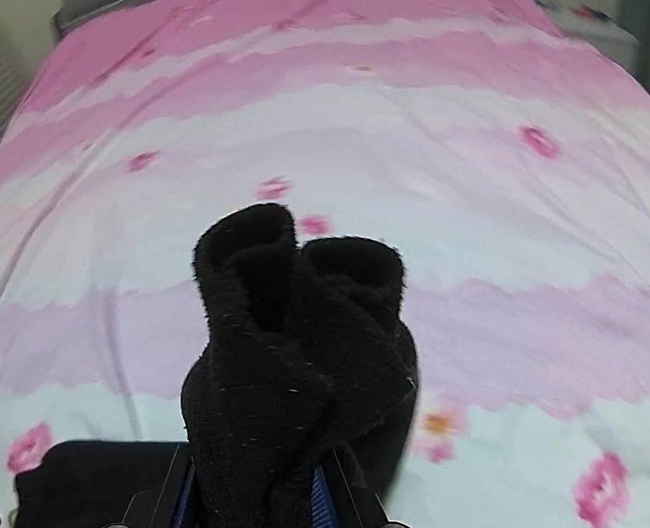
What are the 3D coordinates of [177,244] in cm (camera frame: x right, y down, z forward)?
(-16.7, -2.5, 47.8)

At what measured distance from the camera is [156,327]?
0.42m

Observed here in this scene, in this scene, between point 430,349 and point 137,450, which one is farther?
point 430,349

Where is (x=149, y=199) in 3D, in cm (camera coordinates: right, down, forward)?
(-22.8, -9.2, 53.8)

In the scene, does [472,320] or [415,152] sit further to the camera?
[415,152]

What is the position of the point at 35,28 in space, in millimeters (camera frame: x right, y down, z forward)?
(-1330, -1264, 1561)

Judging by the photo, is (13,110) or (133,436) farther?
(13,110)

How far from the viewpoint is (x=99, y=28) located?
3.600 ft

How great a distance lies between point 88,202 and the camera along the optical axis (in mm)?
561

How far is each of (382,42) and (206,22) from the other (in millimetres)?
504

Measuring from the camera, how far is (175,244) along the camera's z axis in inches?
18.82

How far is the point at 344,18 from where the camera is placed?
3.121 ft

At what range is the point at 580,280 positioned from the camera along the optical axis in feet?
1.27

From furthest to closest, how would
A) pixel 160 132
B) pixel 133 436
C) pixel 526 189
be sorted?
pixel 160 132 → pixel 526 189 → pixel 133 436

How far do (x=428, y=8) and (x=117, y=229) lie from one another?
0.89 meters

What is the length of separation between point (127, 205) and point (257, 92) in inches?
12.57

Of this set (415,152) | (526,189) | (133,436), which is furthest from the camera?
(415,152)

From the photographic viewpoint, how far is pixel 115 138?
0.70 meters

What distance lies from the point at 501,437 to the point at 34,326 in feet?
1.77

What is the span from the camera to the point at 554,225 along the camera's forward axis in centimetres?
43.4

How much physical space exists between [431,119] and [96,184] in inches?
19.79

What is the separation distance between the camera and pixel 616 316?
360mm

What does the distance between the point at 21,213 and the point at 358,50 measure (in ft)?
2.29
